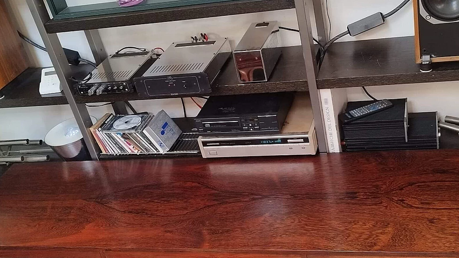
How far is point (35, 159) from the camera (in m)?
2.248
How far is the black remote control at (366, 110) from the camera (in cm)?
185.0
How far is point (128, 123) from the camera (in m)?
2.053
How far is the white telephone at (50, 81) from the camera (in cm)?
202.0
